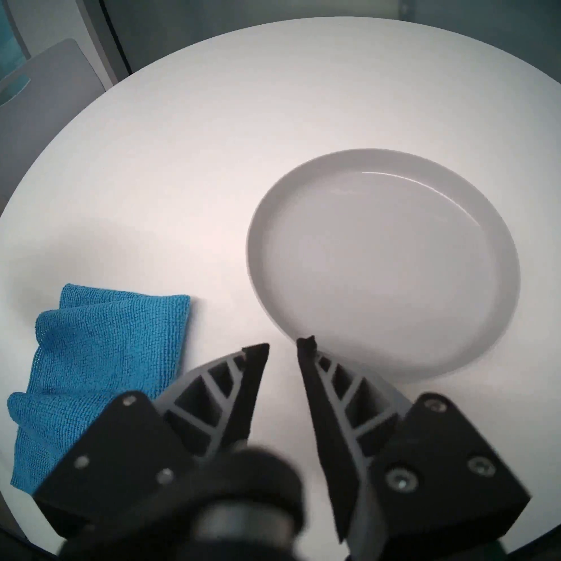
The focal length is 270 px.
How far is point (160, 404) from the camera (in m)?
0.07
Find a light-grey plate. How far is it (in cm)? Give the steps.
Pixel: (382, 259)
Endpoints: (249, 228), (518, 296)
Apparent size = √((518 - 249)² + (296 - 228)²) = 277 px
Physical size ≈ 18.6 cm
Depth = focal length × physical size / apparent size = 270 × 18.6 / 277 = 18.1 cm
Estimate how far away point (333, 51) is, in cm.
37.7
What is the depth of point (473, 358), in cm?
14.4
